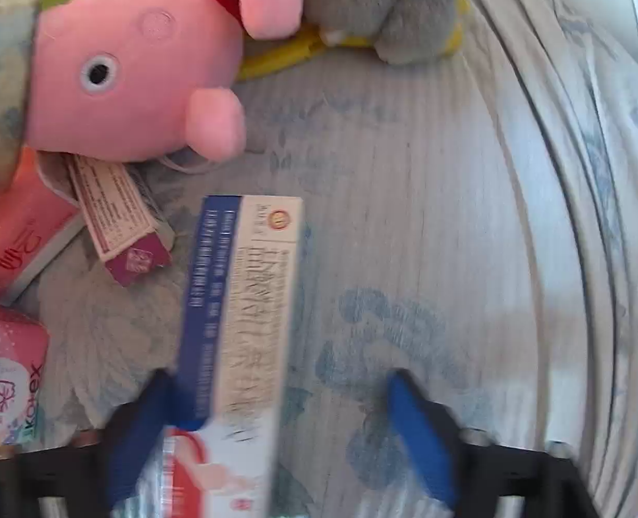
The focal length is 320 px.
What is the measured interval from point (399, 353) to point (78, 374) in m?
0.162

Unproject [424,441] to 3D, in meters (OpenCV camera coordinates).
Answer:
(0.032, 0.052, 0.079)

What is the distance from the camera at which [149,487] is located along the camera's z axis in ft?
0.353

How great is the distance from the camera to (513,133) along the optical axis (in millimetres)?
154

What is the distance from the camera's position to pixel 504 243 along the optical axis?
137 mm

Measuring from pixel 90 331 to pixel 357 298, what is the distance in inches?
5.36

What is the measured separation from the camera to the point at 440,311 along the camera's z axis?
0.131m

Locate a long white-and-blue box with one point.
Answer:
[235, 346]

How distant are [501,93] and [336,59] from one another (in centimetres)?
10.9

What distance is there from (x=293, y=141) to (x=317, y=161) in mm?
18

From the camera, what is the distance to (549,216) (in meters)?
0.137

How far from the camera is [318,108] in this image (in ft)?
0.536

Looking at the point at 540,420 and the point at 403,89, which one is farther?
the point at 403,89

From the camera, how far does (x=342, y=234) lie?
0.470 ft

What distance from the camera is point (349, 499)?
0.357ft

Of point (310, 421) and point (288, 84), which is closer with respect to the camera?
point (310, 421)

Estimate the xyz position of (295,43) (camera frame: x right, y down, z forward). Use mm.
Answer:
(-10, -130, 161)

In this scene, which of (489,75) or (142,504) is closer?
(142,504)
